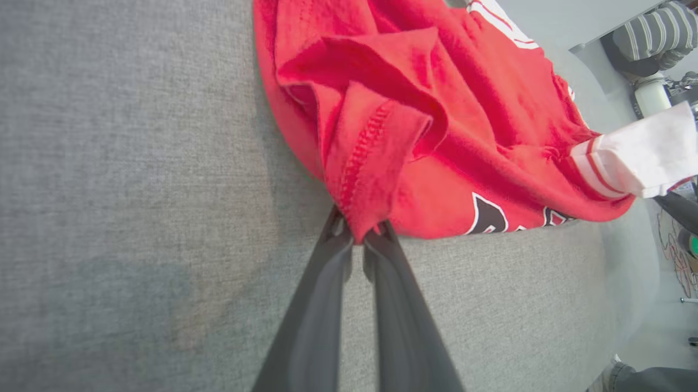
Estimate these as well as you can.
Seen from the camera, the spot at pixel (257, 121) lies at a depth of 4.7 inches.
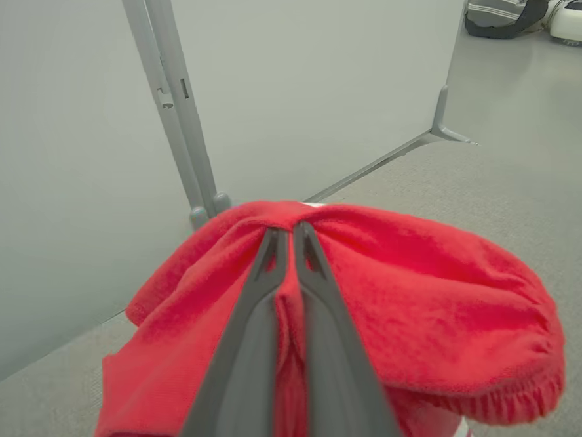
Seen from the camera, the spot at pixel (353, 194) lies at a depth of 19.5 inches.
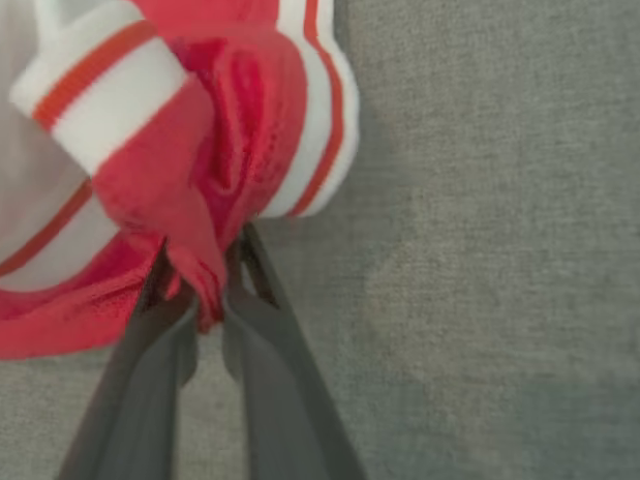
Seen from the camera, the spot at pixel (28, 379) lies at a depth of 6.4 inches.
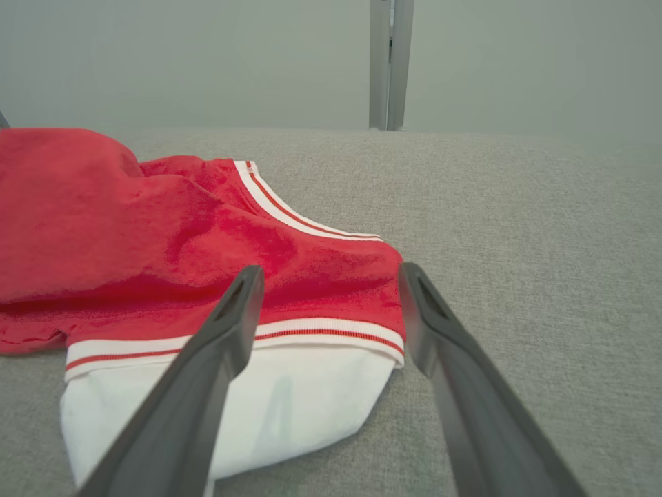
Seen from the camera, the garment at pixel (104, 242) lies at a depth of 6.7 inches.
